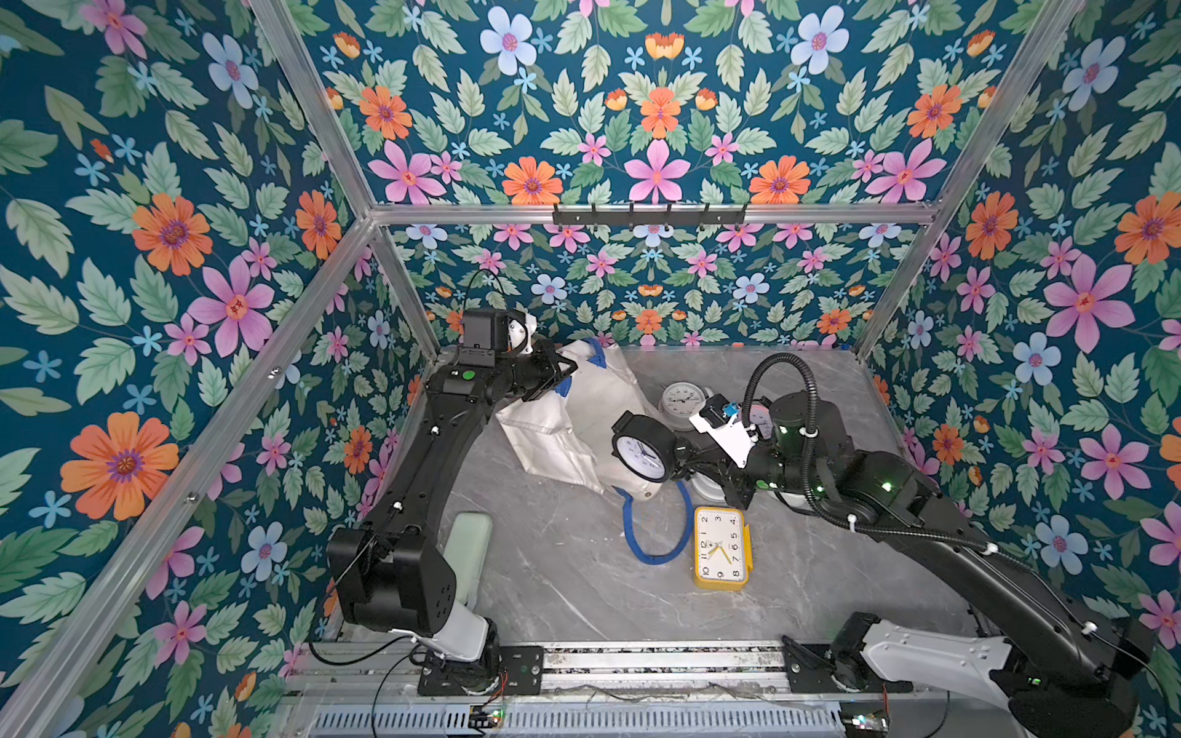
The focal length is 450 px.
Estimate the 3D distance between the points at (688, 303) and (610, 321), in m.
0.212
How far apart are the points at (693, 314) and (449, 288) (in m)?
0.622
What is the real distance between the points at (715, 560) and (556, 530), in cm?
32.1
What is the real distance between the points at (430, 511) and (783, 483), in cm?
40.6
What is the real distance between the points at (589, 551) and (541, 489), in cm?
17.3
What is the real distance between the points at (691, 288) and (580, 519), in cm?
61.6
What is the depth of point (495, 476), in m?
0.994
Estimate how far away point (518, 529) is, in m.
0.928
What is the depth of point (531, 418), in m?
0.833
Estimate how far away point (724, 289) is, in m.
1.126
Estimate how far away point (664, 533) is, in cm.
91.2
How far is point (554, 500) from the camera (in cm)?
96.5
